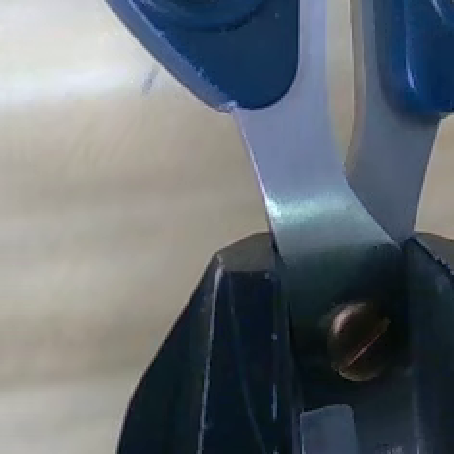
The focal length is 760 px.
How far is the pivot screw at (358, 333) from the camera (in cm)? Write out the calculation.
Physical size: about 1.0 cm
Endpoints: (353, 300), (366, 380)
Apparent size = sqrt((366 - 353)^2 + (380 - 300)^2) = 81 px
Distance from the camera = focal length * physical size / apparent size = 760 * 1.0 / 81 = 9.4 cm
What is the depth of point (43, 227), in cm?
14.2
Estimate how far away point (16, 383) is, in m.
0.135
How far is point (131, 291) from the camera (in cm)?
14.1
